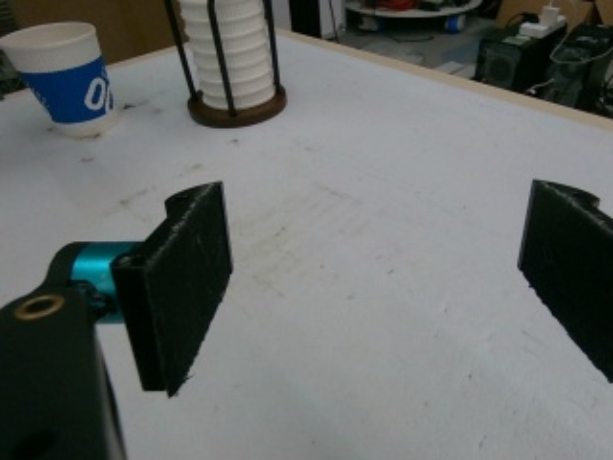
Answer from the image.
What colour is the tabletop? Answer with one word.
White

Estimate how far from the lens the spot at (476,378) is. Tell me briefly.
Depth: 201 millimeters.

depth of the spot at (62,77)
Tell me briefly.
Depth: 402 millimeters.

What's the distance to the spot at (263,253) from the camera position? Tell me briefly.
I'd estimate 285 millimeters.

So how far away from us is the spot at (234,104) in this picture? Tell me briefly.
Looks like 432 millimeters.

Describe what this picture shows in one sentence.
Two black gripper fingers reach over a scuffed table that holds a paper cup and a stack of ribbed cups or similar pieces in a stand with dark rods and a round wooden base, with equipment and cables in the background.

